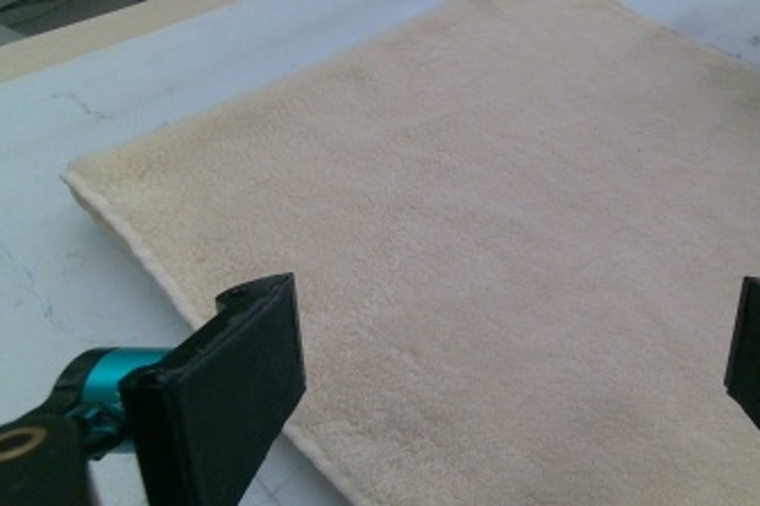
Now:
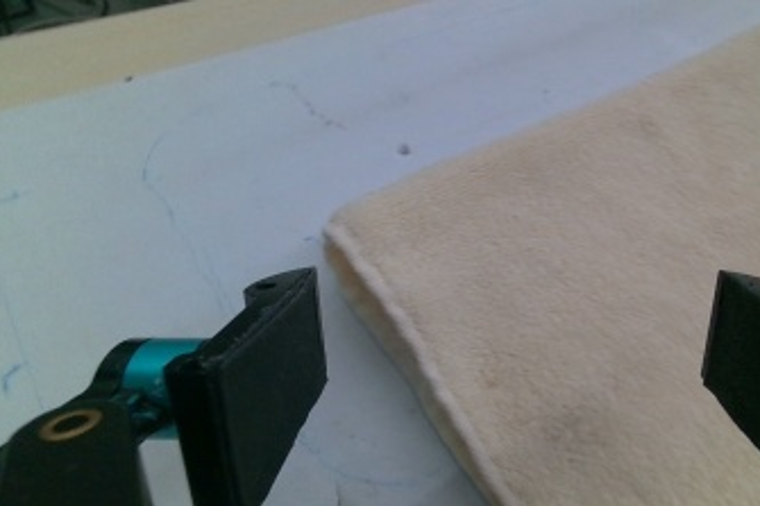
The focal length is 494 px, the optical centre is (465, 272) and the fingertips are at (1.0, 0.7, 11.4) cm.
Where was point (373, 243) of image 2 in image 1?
[99, 179]
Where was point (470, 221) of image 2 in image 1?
[194, 159]
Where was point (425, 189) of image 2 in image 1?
[152, 140]
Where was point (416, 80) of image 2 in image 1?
[181, 74]
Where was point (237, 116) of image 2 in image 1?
[19, 123]
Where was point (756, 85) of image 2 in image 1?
[462, 30]
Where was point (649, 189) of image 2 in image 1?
[353, 116]
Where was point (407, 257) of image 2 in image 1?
[131, 186]
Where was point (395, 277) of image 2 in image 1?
[117, 198]
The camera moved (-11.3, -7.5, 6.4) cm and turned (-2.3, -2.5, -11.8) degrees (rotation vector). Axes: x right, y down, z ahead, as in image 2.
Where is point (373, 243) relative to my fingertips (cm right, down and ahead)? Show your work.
In image 1: (99, 179)
Lens distortion: small
With the camera's turn undone = (99, 179) rotated by (2.3, 2.5, 11.8) degrees = (155, 92)
Parallax in x = 155 - 373 = -218 px
Pixels from centre = 155 - 465 = -310 px
Depth = (focal length * move right - pixels from centre * move ahead) / parallax = (494 * (-11.3) - (-310) * 6.4) / (-218) = (-5582.2 - (-1984)) / (-218) = -3598.2 / (-218) = 16.5 cm
Right of the camera = (x - centre x) * depth / focal length = (373 - 465) * 16.5 / 494 = -3.1 cm
Down from the camera = (y - centre y) * depth / focal length = (243 - 272) * 16.5 / 494 = -1.0 cm
From the fingertips = (right, down, depth) - fingertips = (-3.1, -1.0, 16.5) - (1.0, 0.7, 11.4) = (-4.1, -1.7, 5.1) cm
Between the fingers? no
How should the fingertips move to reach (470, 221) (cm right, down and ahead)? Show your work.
In image 1: (194, 159)
Lens distortion: small
With the camera's turn undone = (194, 159) rotated by (2.3, 2.5, 11.8) degrees = (248, 90)
Parallax in x = 248 - 470 = -222 px
Pixels from centre = 248 - 465 = -217 px
Depth = (focal length * move right - pixels from centre * move ahead) / parallax = (494 * (-11.3) - (-217) * 6.4) / (-222) = (-5582.2 - (-1388.8)) / (-222) = -4193.4 / (-222) = 18.9 cm
Right of the camera = (x - centre x) * depth / focal length = (470 - 465) * 18.9 / 494 = 0.2 cm
Down from the camera = (y - centre y) * depth / focal length = (221 - 272) * 18.9 / 494 = -2.0 cm
From the fingertips = (right, down, depth) - fingertips = (0.2, -2.0, 18.9) - (1.0, 0.7, 11.4) = (-0.8, -2.7, 7.5) cm
Between the fingers? no
